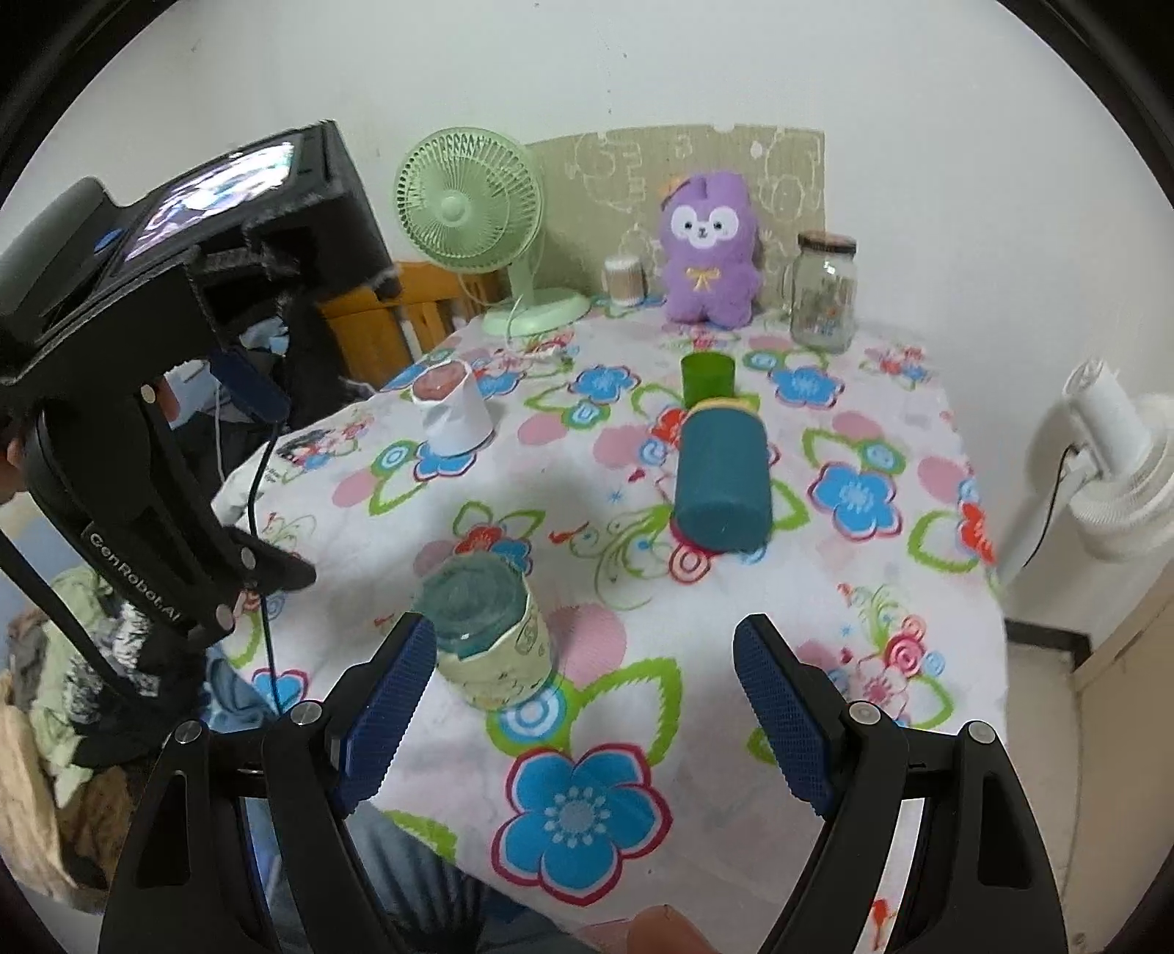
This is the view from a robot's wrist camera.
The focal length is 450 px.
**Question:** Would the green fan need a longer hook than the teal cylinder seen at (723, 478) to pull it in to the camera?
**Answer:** yes

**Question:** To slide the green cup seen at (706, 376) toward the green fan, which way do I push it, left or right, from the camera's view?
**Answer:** left

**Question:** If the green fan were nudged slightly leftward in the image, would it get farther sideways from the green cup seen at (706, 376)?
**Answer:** yes

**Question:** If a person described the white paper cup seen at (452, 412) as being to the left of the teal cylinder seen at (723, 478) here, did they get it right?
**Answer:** yes

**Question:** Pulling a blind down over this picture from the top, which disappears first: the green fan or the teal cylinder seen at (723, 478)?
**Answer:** the green fan

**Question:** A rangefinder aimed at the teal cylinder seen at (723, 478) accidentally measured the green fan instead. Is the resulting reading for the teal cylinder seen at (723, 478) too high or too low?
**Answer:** too high

